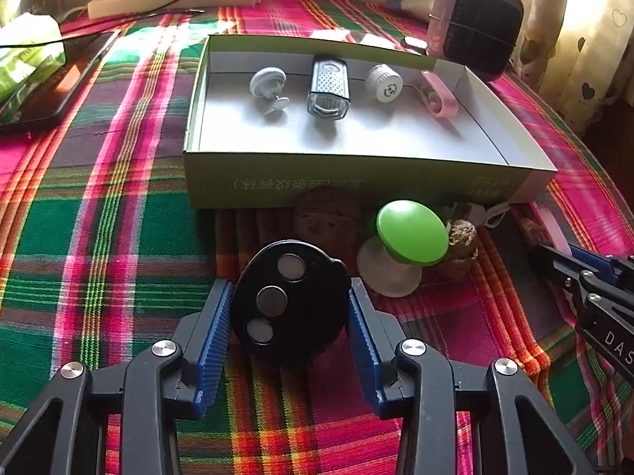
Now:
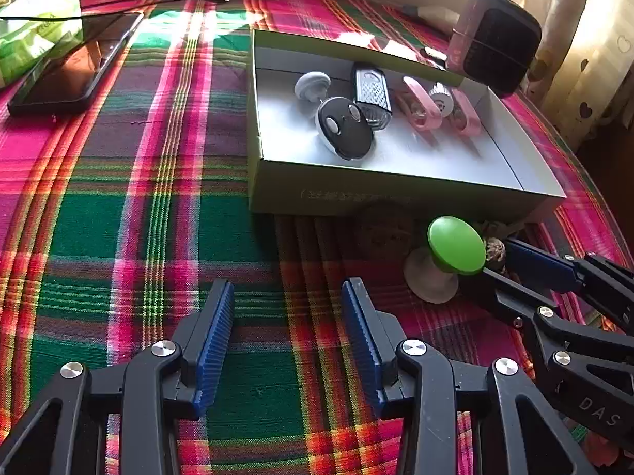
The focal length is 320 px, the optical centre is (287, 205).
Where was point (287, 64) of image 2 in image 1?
[245, 65]
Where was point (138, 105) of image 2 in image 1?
[103, 117]
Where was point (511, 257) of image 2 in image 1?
[488, 241]
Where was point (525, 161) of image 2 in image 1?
[508, 136]
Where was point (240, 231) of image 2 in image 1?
[180, 226]
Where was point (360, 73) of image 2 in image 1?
[318, 65]
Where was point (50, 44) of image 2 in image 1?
[32, 68]
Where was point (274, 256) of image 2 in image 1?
[212, 249]
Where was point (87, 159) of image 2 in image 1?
[53, 169]
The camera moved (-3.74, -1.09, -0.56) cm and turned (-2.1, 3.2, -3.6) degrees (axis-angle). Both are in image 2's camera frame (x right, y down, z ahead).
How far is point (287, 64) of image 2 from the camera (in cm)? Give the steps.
Same point in image 1: (245, 65)
Lens distortion: too large to triangulate
Depth by eye ~ 23.5 cm
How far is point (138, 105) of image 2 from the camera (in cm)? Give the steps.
Same point in image 1: (103, 117)
Lens distortion: too large to triangulate
Depth by eye ~ 18.7 cm
